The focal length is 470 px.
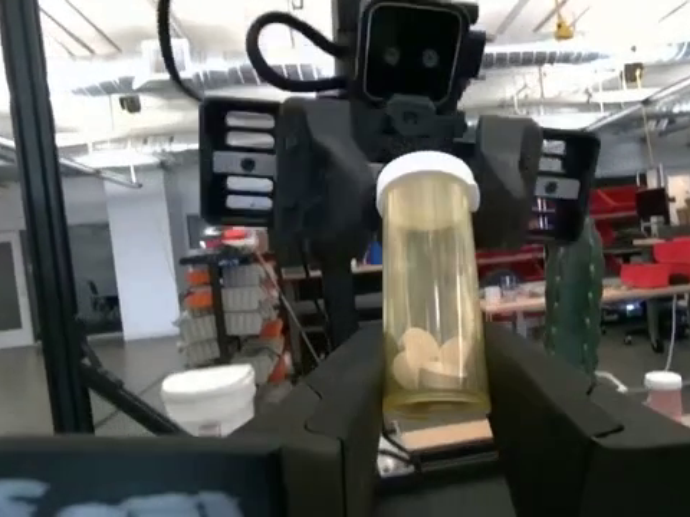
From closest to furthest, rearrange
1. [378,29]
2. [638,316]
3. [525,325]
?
1. [378,29]
2. [525,325]
3. [638,316]

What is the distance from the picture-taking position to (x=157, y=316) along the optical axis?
5231mm

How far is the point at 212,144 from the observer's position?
0.698 ft

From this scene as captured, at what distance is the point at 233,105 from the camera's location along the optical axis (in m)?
0.207

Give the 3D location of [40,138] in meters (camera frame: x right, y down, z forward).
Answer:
(-0.384, -0.153, 0.619)

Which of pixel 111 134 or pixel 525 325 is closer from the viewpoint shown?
pixel 525 325

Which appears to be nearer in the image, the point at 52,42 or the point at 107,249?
the point at 52,42

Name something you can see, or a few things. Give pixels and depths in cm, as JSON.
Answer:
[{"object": "yellow medicine bottle", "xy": [426, 316], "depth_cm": 9.6}]

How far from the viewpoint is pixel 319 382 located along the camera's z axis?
0.241ft

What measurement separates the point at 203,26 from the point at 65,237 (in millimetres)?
3520

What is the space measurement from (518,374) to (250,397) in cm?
245.9

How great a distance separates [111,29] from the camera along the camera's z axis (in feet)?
11.540

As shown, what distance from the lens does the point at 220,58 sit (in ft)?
12.360

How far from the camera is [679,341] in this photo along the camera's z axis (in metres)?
3.444

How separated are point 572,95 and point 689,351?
2.646 meters

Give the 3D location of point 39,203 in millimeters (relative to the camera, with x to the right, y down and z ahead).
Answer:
(-386, -70, 620)

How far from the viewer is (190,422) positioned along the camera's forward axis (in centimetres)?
225.1

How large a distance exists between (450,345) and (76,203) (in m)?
5.837
